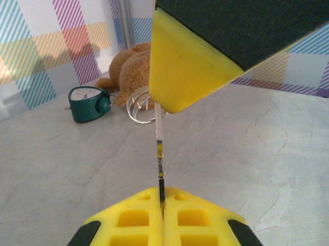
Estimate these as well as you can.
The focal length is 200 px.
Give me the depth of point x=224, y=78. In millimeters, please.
approx. 61 mm
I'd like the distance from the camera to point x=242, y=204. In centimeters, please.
approx. 25.9 cm
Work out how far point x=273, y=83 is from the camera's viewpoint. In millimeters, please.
approx. 595 mm
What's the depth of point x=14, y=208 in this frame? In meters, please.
approx. 0.280 m
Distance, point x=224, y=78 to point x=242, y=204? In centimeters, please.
approx. 24.6 cm
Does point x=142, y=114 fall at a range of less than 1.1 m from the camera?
yep
